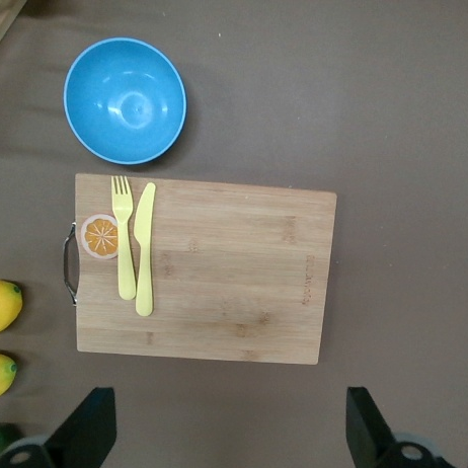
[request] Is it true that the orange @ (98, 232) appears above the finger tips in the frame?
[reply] yes
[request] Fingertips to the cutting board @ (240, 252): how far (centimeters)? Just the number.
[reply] 35.0
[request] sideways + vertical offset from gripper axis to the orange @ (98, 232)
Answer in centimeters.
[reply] left 18.9; up 5.2
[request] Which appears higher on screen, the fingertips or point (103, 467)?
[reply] the fingertips
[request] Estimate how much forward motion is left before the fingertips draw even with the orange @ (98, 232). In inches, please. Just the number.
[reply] 13.1
